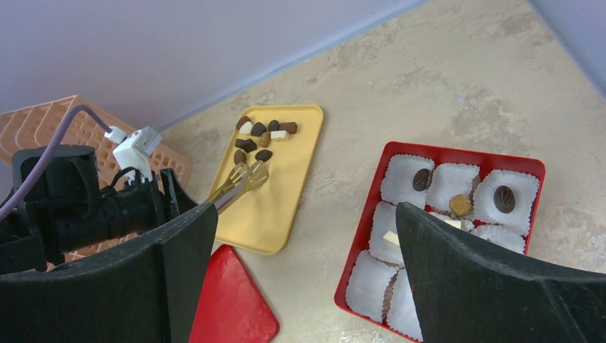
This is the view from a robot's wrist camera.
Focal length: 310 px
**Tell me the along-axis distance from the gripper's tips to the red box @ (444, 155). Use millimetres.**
224 millimetres

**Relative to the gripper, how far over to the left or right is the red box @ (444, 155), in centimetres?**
Right by 20.0 centimetres

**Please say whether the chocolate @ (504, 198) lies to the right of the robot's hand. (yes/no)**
Yes

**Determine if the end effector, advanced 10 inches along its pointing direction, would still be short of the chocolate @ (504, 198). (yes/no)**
No

